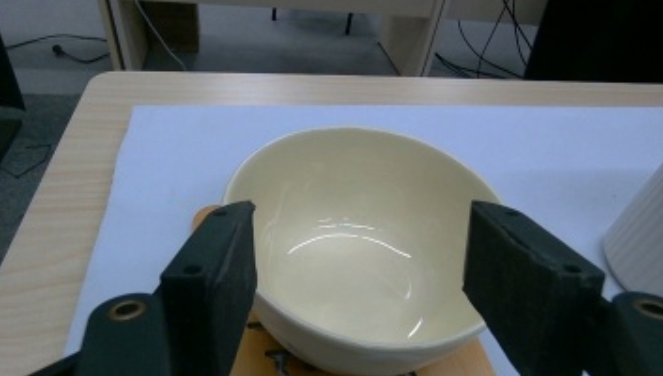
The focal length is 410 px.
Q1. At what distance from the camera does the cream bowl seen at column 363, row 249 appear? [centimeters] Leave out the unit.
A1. 22.0

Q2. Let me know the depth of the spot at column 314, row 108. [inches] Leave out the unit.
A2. 14.0

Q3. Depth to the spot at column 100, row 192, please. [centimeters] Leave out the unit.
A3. 27.5

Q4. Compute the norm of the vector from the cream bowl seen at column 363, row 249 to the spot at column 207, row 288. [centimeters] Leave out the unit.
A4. 15.7

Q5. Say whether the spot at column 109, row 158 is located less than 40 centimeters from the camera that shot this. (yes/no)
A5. yes

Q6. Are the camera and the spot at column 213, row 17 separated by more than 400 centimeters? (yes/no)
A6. no

